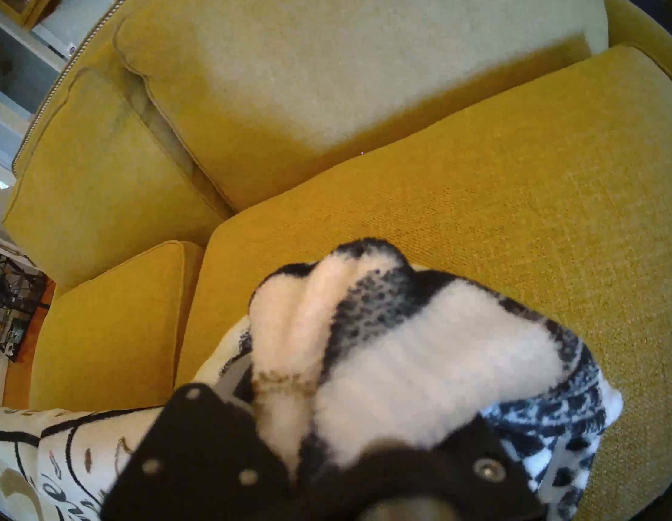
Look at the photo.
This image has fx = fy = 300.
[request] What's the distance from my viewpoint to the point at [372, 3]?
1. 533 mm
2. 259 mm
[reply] 2.
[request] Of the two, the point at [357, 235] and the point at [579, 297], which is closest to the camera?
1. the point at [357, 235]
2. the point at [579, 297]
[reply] 2.
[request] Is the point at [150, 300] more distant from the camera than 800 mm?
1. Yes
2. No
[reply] 2.
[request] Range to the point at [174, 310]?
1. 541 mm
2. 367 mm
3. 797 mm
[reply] 2.
